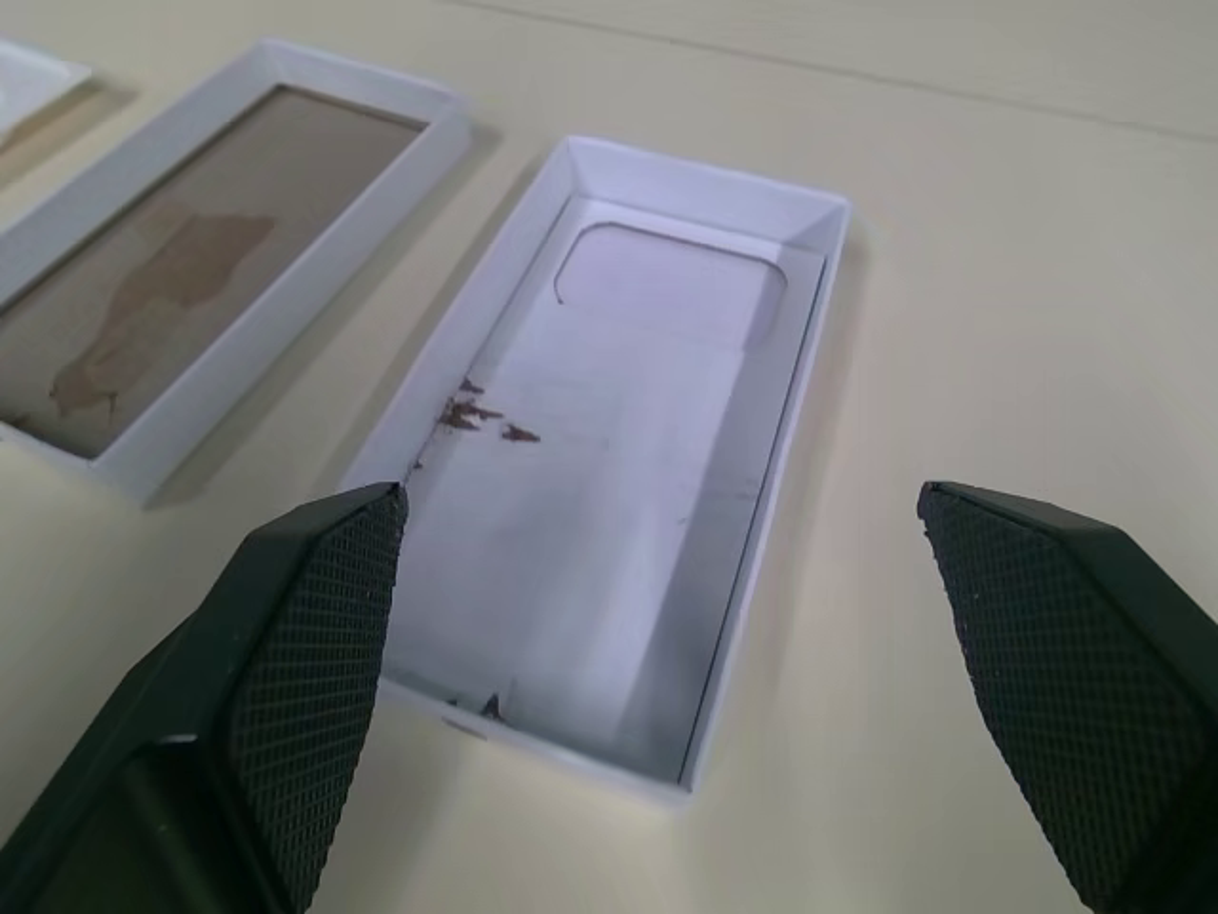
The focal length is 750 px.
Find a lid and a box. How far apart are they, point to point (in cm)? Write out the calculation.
Lid: pixel (609, 459), depth ≈ 20.1 cm
Box: pixel (208, 305), depth ≈ 22.7 cm
Difference across the image ≈ 13.1 cm
Depth difference = 22.7 - 20.1 = 2.6 cm
Total distance = sqrt(difference across the image^2 + depth difference^2) = sqrt(13.1^2 + 2.6^2) = 13.4 cm
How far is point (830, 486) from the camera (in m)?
0.184
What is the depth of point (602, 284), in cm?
23.2
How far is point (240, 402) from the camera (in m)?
0.207
